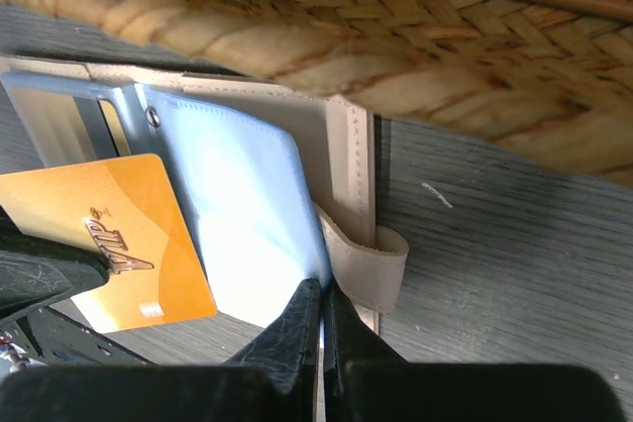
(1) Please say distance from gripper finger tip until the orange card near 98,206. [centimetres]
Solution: 8.3
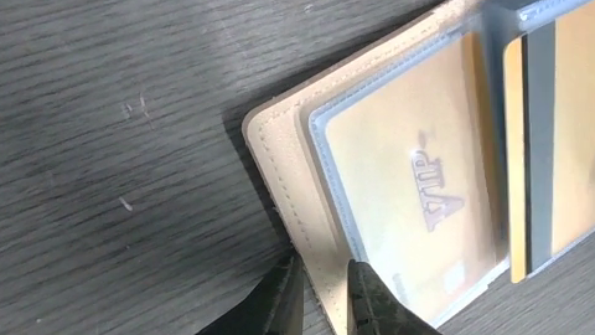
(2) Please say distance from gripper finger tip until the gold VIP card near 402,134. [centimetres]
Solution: 4.3
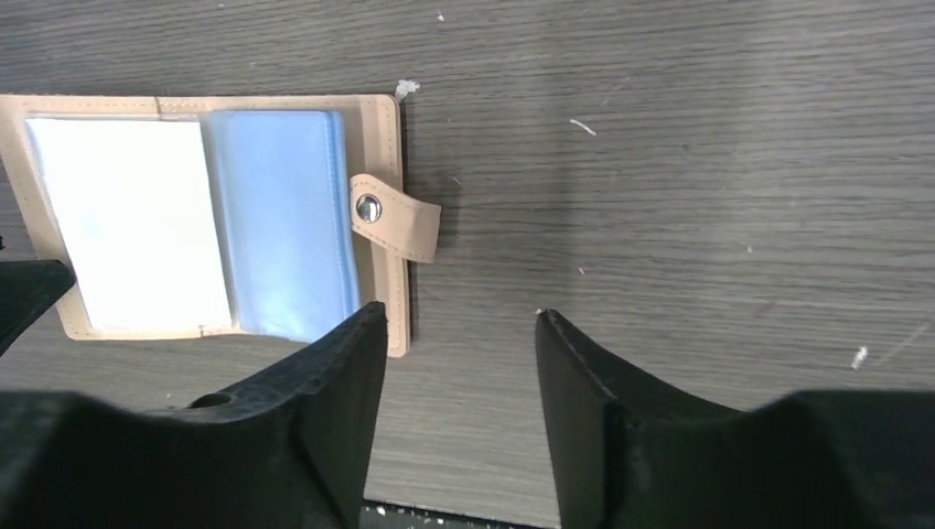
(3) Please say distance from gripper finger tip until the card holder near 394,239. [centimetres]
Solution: 3.9
